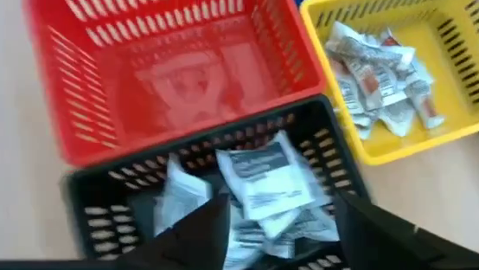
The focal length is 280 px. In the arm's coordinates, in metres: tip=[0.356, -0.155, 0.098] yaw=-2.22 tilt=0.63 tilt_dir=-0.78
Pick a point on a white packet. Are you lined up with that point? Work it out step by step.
White packet: at (262, 171)
Going straight down, the gripper lands at: (261, 213)
Offset right in the image: about 0.001 m
Offset up in the image: about 0.026 m
Image right, in the arm's axes = (cos(yaw), sin(yaw)) = (cos(-2.22), sin(-2.22)) = (-0.605, -0.797)
Image up, in the arm's axes = (-sin(yaw), cos(yaw)) = (0.797, -0.605)
Move = offset right * image right + offset up * image up = 0.001 * (-0.605, -0.797) + 0.026 * (0.797, -0.605) = (0.020, -0.017) m
New position = tip + move = (0.356, -0.155) + (0.020, -0.017) = (0.376, -0.172) m
Length of the move = sqrt(0.020^2 + (-0.017)^2) = 0.026 m
Lined up (within 0.02 m)? 0.026 >= 0.02, so no
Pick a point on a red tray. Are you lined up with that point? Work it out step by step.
Red tray: at (165, 66)
Going straight down, the gripper lands at: (261, 213)
Offset right in the image: about -0.072 m
Offset up in the image: about 0.113 m
Image right, in the arm's axes = (cos(yaw), sin(yaw)) = (cos(-2.22), sin(-2.22)) = (-0.605, -0.797)
Image up, in the arm's axes = (-sin(yaw), cos(yaw)) = (0.797, -0.605)
Move = offset right * image right + offset up * image up = -0.072 * (-0.605, -0.797) + 0.113 * (0.797, -0.605) = (0.134, -0.011) m
New position = tip + move = (0.356, -0.155) + (0.134, -0.011) = (0.490, -0.166) m
Length of the move = sqrt(0.134^2 + (-0.011)^2) = 0.134 m
Lined up (within 0.02 m)? 0.134 >= 0.02, so no
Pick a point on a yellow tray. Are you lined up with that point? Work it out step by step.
Yellow tray: at (467, 32)
Going straight down, the gripper lands at: (261, 213)
Offset right in the image: about 0.165 m
Offset up in the image: about 0.142 m
Image right, in the arm's axes = (cos(yaw), sin(yaw)) = (cos(-2.22), sin(-2.22)) = (-0.605, -0.797)
Image up, in the arm's axes = (-sin(yaw), cos(yaw)) = (0.797, -0.605)
Move = offset right * image right + offset up * image up = 0.165 * (-0.605, -0.797) + 0.142 * (0.797, -0.605) = (0.013, -0.217) m
New position = tip + move = (0.356, -0.155) + (0.013, -0.217) = (0.369, -0.372) m
Length of the move = sqrt(0.013^2 + (-0.217)^2) = 0.217 m
Lined up (within 0.02 m)? 0.217 >= 0.02, so no
